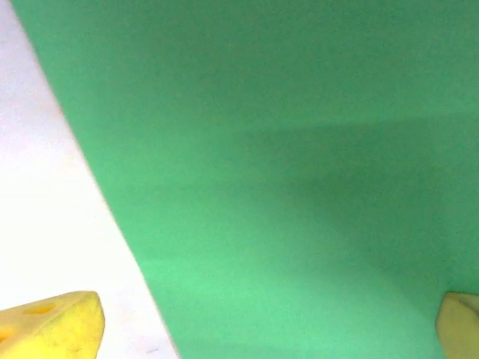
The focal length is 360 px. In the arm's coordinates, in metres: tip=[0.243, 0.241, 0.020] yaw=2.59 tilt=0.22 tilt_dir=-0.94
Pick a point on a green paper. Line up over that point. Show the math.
Green paper: at (320, 143)
Where the gripper would land: (278, 289)
Offset right in the picture ≈ 0.009 m
Offset up in the picture ≈ 0.044 m
Picture right, in the arm's axes = (cos(yaw), sin(yaw)) = (cos(2.59), sin(2.59)) = (-0.852, 0.524)
Picture up, in the arm's axes = (-sin(yaw), cos(yaw)) = (-0.524, -0.852)
Move = offset right · picture right + offset up · picture up = 0.009 · (-0.852, 0.524) + 0.044 · (-0.524, -0.852) = (-0.031, -0.033) m
New position = tip + move = (0.243, 0.241) + (-0.031, -0.033) = (0.212, 0.208) m
Distance to move = √((-0.031)² + (-0.033)²) = 0.045 m
Lined up already (within 0.02 m)? 0.045 ≥ 0.02, so no
